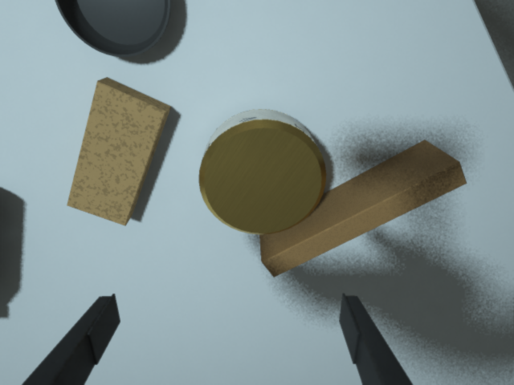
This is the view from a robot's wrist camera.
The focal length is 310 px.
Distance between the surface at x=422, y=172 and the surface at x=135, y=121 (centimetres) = 19
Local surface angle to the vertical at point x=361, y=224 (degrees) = 90
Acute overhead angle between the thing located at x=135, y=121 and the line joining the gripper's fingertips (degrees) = 64
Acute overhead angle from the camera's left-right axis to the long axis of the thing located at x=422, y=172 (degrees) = 32
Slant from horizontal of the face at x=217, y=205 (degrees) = 1
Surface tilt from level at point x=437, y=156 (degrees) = 90
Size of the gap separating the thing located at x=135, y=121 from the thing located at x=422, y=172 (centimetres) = 10
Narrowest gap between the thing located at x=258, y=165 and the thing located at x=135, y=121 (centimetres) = 3
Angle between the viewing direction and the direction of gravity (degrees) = 28
